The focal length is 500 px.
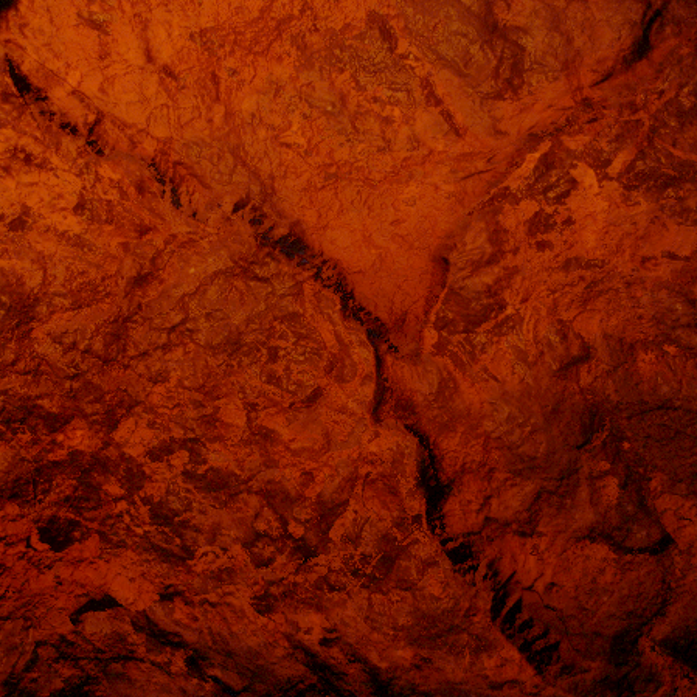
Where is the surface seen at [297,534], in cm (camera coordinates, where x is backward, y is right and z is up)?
(-115, -13, -45)

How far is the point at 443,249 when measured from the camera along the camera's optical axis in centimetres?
137

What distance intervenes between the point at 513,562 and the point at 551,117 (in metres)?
1.17

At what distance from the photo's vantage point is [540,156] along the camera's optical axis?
1.41 meters

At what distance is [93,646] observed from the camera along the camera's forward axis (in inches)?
47.6

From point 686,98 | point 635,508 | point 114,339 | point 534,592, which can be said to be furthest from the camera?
point 686,98

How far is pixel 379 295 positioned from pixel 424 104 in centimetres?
62

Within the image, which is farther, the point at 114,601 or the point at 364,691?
the point at 114,601

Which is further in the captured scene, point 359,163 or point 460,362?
point 359,163

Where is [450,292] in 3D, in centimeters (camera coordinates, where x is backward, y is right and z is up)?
(-131, 26, 14)

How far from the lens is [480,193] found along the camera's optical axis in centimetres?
140

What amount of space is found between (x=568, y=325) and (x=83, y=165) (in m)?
1.36

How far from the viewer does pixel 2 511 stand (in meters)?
1.18

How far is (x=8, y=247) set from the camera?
4.12 feet

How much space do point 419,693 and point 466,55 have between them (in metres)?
1.73

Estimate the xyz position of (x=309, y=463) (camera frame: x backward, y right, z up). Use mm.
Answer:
(-1191, -97, -285)

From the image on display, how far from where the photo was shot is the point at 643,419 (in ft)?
4.02

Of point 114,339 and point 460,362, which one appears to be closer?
point 460,362

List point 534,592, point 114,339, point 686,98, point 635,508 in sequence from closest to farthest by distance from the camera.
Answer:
point 534,592
point 635,508
point 114,339
point 686,98

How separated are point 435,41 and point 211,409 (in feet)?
4.18

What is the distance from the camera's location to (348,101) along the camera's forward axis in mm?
1564

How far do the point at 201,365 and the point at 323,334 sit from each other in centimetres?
34

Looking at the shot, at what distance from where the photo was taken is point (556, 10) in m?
1.55
